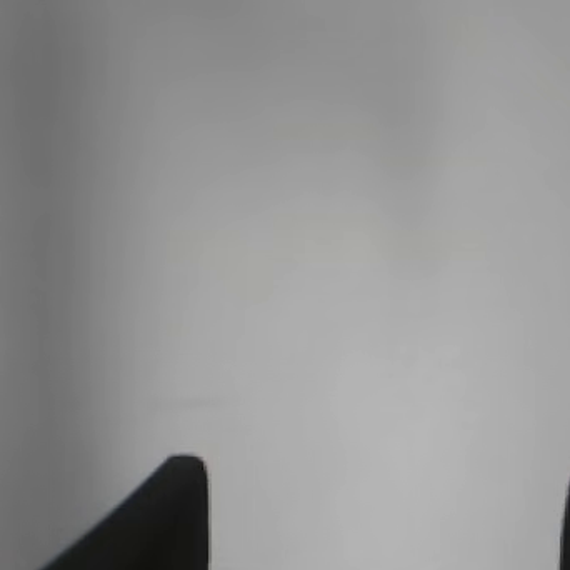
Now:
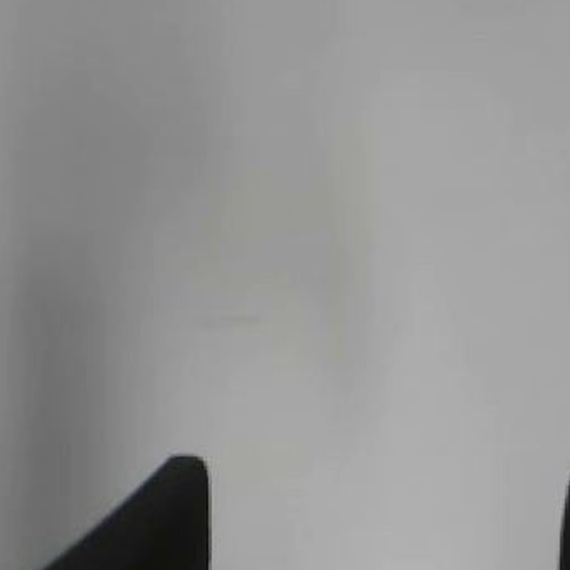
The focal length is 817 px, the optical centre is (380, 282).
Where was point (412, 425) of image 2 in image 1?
[399, 532]
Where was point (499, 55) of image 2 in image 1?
[535, 75]
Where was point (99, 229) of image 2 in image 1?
[24, 298]
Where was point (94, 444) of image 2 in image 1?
[31, 549]
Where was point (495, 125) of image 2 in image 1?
[524, 170]
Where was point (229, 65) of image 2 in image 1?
[182, 84]
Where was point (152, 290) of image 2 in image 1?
[92, 374]
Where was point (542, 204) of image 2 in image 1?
out of view
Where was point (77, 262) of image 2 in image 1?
out of view
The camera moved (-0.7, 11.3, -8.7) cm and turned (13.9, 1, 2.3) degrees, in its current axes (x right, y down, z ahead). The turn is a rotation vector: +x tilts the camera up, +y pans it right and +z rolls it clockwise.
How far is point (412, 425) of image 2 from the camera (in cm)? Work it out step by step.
In image 1: (399, 532)
Lens distortion: small
With the camera's turn undone = (399, 532) rotated by (-13.9, -1, -2.3) degrees = (401, 770)
Shift in y = 770 - 425 = 345 px
Pixels from centre = 770 - 282 = 488 px
Depth = (focal length × move down - pixels from centre × move ahead) / shift = (817 × 11.3 - 488 × (-8.7)) / 345 = (9232.1 - (-4245.6)) / 345 = 13477.7 / 345 = 39.1 cm
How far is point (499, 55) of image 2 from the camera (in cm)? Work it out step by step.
In image 1: (535, 75)
Lens distortion: small
With the camera's turn undone = (535, 75) rotated by (-13.9, -1, -2.3) degrees = (511, 272)
Shift in y = 272 - 55 = 217 px
Pixels from centre = 272 - 282 = -10 px
Depth = (focal length × move down - pixels from centre × move ahead) / shift = (817 × 11.3 - (-10) × (-8.7)) / 217 = (9232.1 - 87) / 217 = 9145.1 / 217 = 42.1 cm
